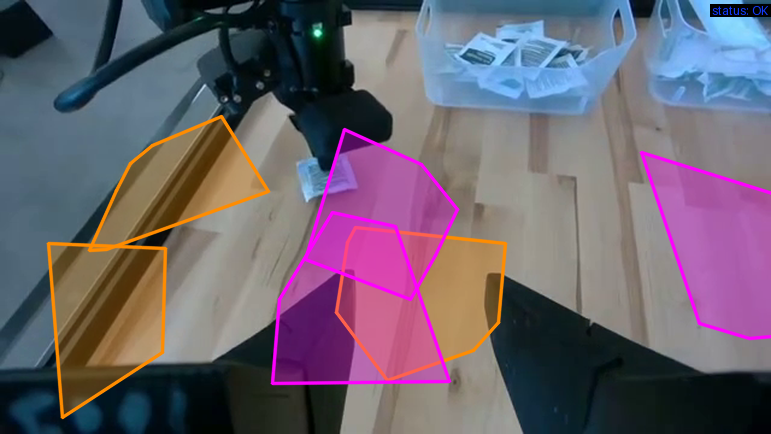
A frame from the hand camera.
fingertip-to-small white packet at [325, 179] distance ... 28.3 cm.
